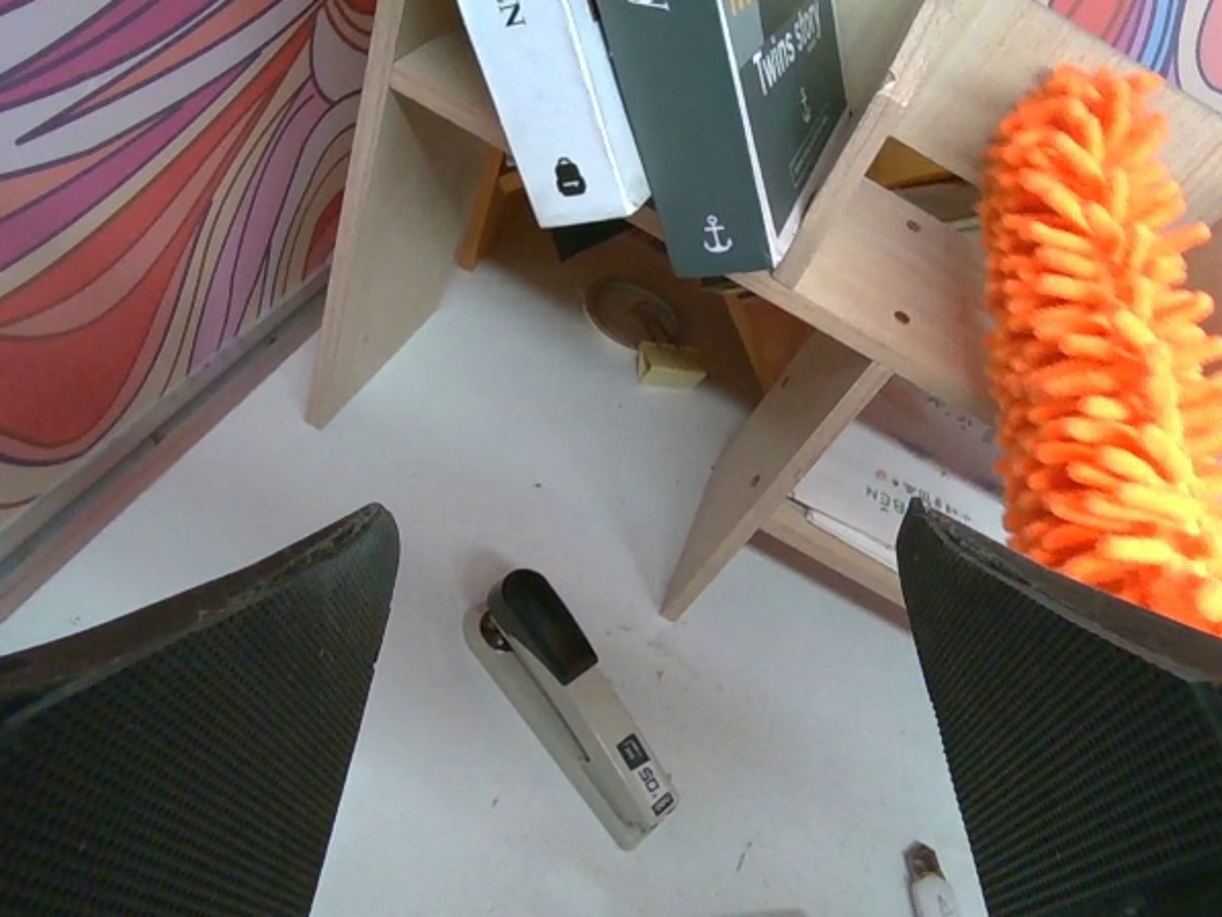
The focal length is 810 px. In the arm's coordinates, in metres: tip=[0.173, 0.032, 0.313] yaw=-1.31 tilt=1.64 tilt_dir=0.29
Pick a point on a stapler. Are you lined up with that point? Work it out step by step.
Stapler: at (525, 635)
Where the gripper would land, going straight down: (376, 910)
Gap right in the picture ≈ 0.040 m
Gap up in the picture ≈ 0.118 m
Picture right, in the arm's axes = (cos(yaw), sin(yaw)) = (cos(-1.31), sin(-1.31)) = (0.258, -0.966)
Picture up, in the arm's axes = (-sin(yaw), cos(yaw)) = (0.966, 0.258)
Move = gap right * picture right + gap up * picture up = 0.040 * (0.258, -0.966) + 0.118 * (0.966, 0.258) = (0.124, -0.008) m
Goal = tip + move = (0.173, 0.032) + (0.124, -0.008) = (0.297, 0.024) m
Length of the move = sqrt(0.124^2 + (-0.008)^2) = 0.124 m
Lined up (within 0.02 m)? 0.124 >= 0.02, so no
